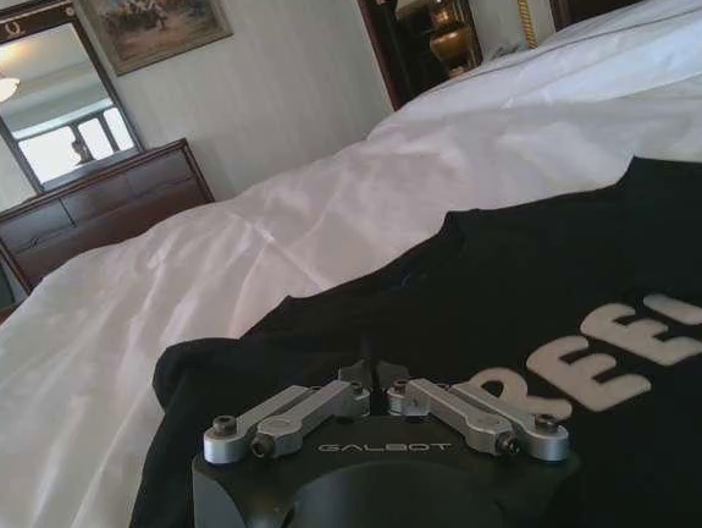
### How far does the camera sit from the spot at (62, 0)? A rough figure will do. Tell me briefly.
From the viewpoint of this photo, the spot at (62, 0) is 9 ft away.

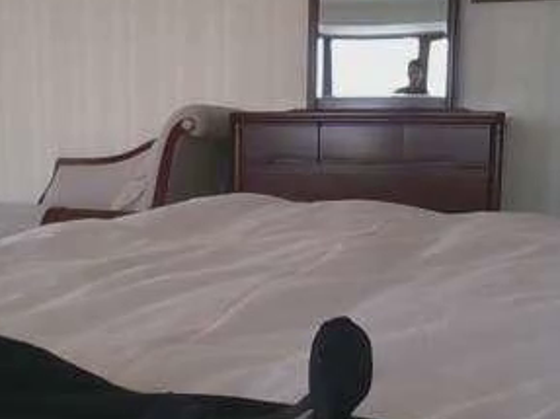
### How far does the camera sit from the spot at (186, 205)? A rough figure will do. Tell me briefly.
From the viewpoint of this photo, the spot at (186, 205) is 5 ft away.

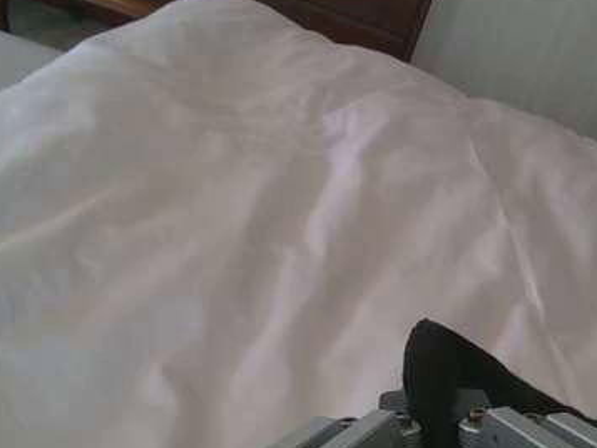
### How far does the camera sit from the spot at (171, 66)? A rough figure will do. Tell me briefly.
From the viewpoint of this photo, the spot at (171, 66) is 3 ft away.

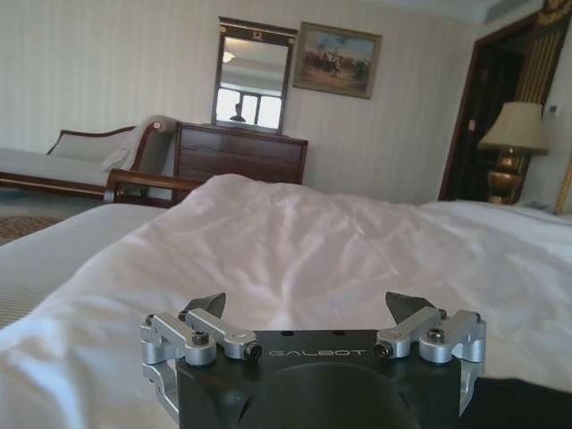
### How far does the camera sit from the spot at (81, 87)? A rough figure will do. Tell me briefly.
From the viewpoint of this photo, the spot at (81, 87) is 11 ft away.

